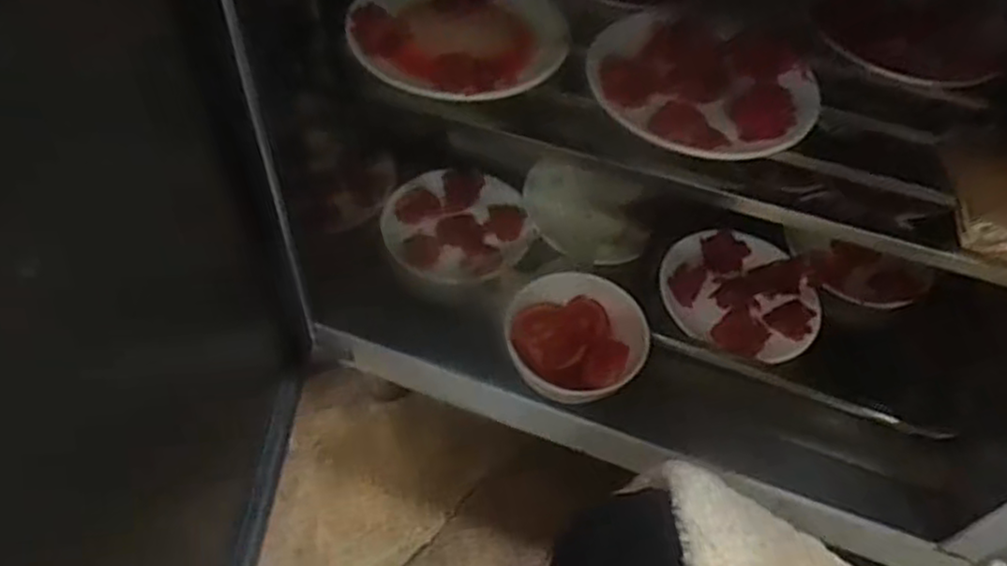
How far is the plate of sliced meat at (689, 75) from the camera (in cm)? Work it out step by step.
Edges: (586, 61), (821, 110)
True size ≈ 18.1 cm
Size in pixels = √((821 - 586)² + (110 - 61)²) = 240 px
Focal length ≈ 740 px
Depth = focal length · true size / size in pixels = 740 · 18.1 / 240 = 55.8 cm
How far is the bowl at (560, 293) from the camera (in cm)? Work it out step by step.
Edges: (504, 337), (650, 337)
True size ≈ 14.1 cm
Size in pixels = 650 - 504 = 146 px
Depth = focal length · true size / size in pixels = 740 · 14.1 / 146 = 71.5 cm
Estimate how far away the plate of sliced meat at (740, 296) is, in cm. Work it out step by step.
Edges: (661, 298), (820, 298)
True size ≈ 17.4 cm
Size in pixels = 820 - 661 = 159 px
Depth = focal length · true size / size in pixels = 740 · 17.4 / 159 = 81.0 cm
